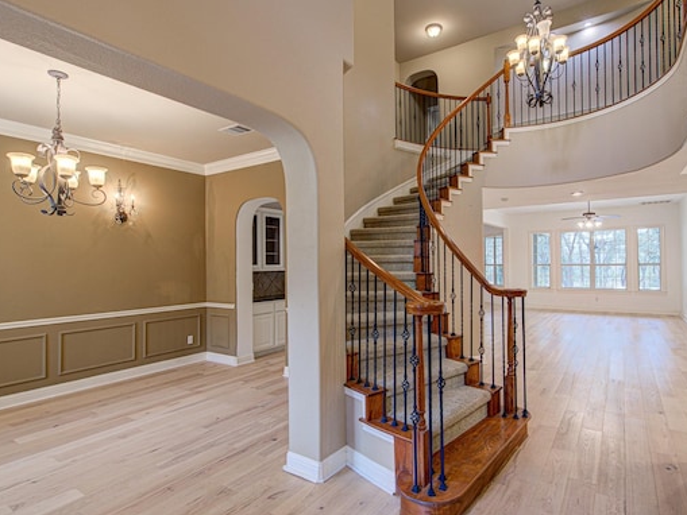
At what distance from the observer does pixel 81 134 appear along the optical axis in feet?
14.2

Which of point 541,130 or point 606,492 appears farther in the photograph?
point 541,130

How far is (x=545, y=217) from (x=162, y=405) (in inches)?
430

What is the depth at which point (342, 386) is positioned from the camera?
2718 millimetres

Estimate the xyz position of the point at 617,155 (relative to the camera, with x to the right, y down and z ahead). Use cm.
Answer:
(314, -116, 461)

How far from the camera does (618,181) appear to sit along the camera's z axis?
549 centimetres

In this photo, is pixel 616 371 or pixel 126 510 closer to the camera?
pixel 126 510

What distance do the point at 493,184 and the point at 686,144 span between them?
2097mm

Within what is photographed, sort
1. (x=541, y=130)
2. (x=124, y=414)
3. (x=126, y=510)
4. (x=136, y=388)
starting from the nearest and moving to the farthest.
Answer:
(x=126, y=510)
(x=124, y=414)
(x=136, y=388)
(x=541, y=130)

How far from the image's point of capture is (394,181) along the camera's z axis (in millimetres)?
5658

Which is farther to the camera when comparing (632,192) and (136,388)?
(632,192)

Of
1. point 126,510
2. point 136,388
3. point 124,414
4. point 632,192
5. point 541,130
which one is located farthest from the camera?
point 632,192

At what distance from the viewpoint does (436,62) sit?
765cm

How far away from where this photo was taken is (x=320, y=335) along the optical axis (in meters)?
2.55

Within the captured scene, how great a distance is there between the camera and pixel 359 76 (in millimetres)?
5124

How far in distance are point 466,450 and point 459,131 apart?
5.71m

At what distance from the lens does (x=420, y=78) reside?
8251 mm

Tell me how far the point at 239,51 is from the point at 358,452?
254 cm

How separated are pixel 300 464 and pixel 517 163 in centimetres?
463

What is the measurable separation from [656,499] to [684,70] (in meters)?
3.45

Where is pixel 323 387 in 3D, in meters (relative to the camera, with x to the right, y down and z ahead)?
(-0.14, 0.86, 2.56)

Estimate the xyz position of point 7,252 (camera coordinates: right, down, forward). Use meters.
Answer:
(-3.42, -0.04, 3.93)

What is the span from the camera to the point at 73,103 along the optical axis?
3534mm
